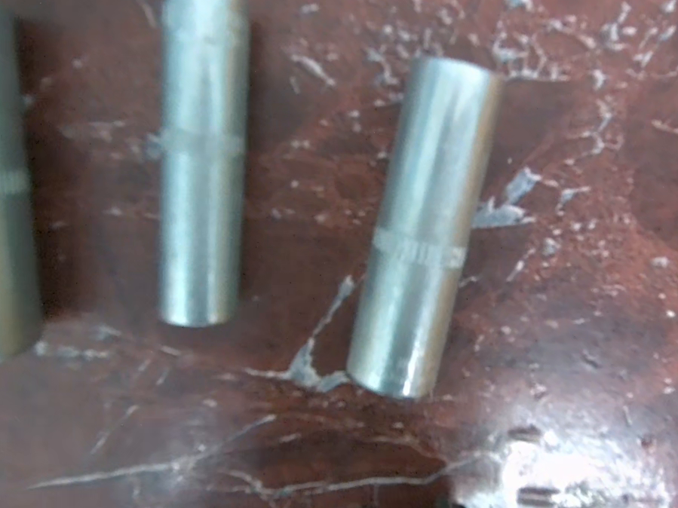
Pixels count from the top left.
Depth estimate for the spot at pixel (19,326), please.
Its depth is about 8.3 centimeters.

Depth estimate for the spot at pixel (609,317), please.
Its depth is about 8.8 centimeters.

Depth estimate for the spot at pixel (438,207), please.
Its depth is about 7.3 centimeters.

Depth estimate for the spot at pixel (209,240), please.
Its depth is about 7.9 centimeters.

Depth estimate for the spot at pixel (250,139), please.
Its depth is about 8.6 centimeters.

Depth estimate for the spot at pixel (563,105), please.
Its depth is about 8.2 centimeters.

